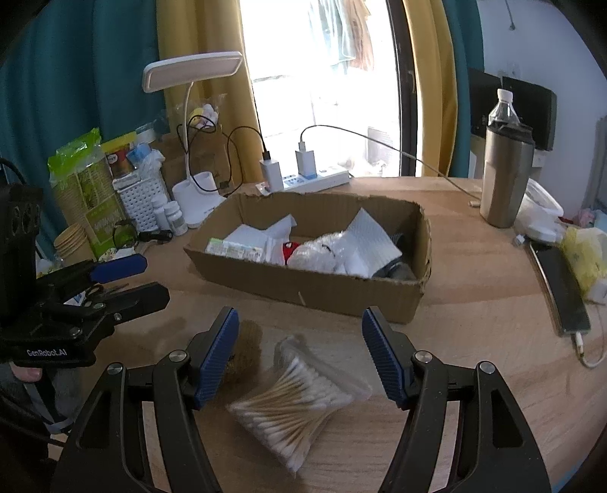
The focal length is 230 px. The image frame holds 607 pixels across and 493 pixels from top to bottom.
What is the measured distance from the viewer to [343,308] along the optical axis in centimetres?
21.9

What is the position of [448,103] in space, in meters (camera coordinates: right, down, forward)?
(0.636, -0.616, 0.708)

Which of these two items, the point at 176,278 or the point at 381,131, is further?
the point at 381,131

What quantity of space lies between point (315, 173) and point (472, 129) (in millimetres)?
1102

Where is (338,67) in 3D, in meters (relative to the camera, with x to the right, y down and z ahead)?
(0.269, -1.264, 1.270)

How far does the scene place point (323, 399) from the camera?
5.49 inches

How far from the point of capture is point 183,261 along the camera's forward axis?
1.123ft

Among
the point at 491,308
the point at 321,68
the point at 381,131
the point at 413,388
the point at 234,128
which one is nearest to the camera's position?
the point at 413,388

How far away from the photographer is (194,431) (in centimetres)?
4.5

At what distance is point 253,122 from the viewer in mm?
544

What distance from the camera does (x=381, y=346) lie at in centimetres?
8.7

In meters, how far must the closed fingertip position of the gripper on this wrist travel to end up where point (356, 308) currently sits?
0.099

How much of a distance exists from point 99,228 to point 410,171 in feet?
4.678

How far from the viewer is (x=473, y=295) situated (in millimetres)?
207

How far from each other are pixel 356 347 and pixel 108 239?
1.625 ft

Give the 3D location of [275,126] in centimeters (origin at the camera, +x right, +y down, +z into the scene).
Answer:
(-20.1, -98.3, 172.0)

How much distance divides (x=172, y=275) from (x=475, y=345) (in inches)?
15.71

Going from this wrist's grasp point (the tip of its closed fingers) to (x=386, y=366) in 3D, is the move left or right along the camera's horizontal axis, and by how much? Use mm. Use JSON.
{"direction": "right", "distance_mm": 33}

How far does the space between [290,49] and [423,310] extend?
6.080 ft

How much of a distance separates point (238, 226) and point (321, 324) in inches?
8.03

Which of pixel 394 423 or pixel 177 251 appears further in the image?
pixel 177 251

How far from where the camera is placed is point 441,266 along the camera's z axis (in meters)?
0.254

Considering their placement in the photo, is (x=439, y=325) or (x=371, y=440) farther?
(x=439, y=325)

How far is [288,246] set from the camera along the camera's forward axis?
0.923ft

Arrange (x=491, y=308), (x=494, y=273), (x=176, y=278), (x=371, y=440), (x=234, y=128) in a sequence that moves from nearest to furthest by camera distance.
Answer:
1. (x=371, y=440)
2. (x=491, y=308)
3. (x=494, y=273)
4. (x=176, y=278)
5. (x=234, y=128)

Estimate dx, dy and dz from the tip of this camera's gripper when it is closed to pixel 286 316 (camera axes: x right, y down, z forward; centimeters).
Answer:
(-1.6, 3.6, 11.1)

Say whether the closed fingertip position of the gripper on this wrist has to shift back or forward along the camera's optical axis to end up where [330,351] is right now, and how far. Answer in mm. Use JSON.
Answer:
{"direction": "forward", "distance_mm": 70}
